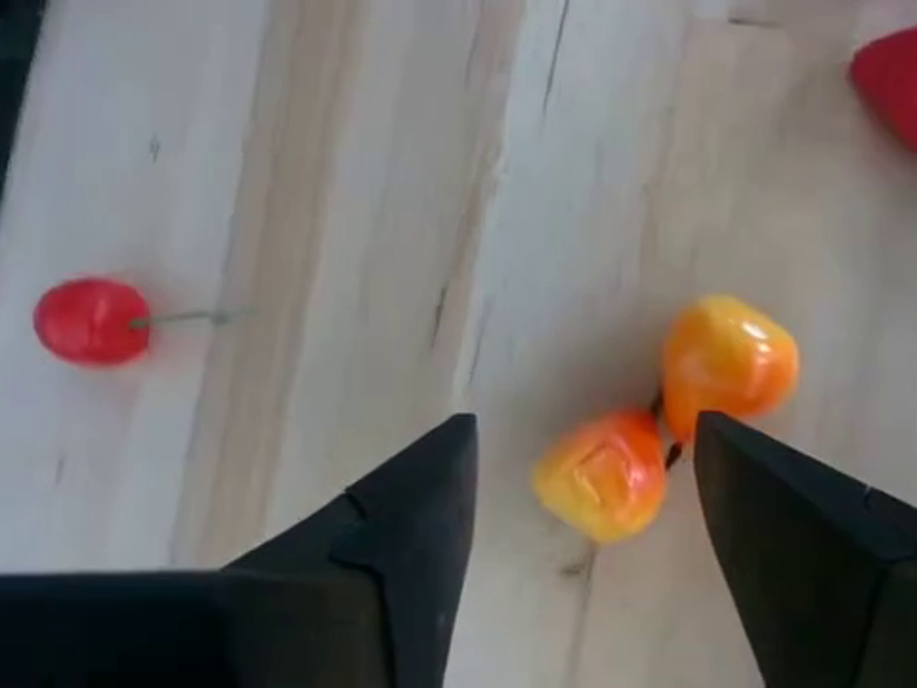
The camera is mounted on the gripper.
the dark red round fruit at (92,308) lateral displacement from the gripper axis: 0.129 metres to the left
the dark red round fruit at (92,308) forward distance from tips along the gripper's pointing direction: 0.059 metres
